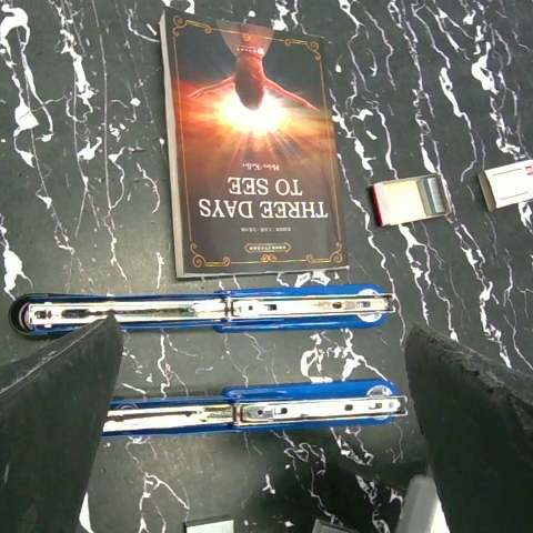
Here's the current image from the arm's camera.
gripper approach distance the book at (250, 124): 257 millimetres
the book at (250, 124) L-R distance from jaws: 11 millimetres left
